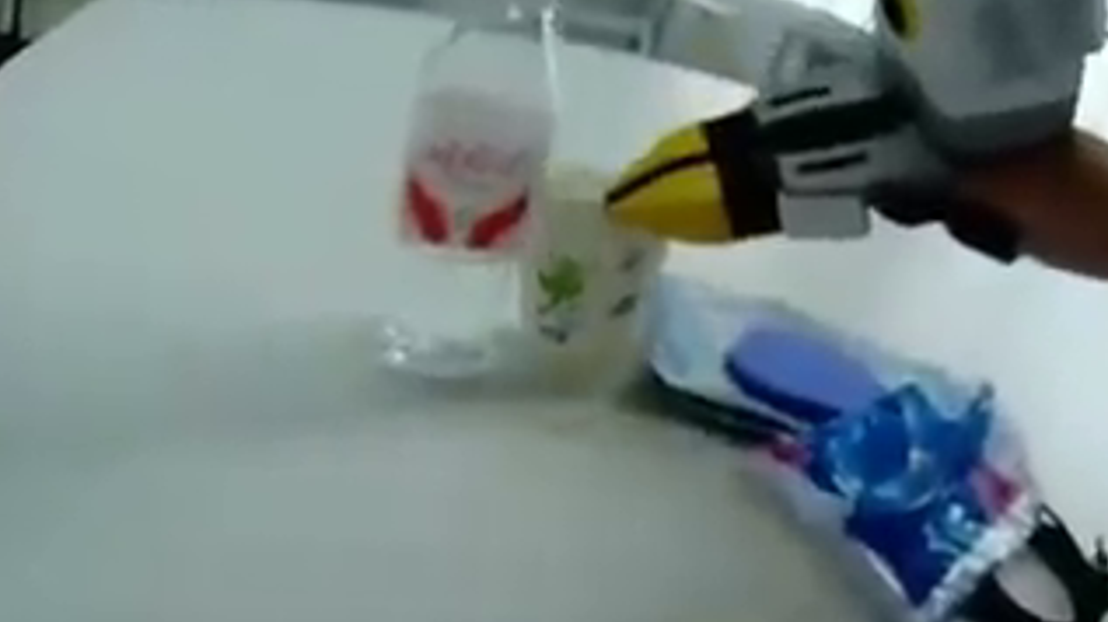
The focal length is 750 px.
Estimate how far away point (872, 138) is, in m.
0.25
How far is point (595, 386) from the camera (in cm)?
34.7
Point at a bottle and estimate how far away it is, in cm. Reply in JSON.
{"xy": [480, 138], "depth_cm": 24.9}
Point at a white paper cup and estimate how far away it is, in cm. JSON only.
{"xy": [588, 267], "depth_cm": 30.7}
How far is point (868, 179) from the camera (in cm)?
24.8
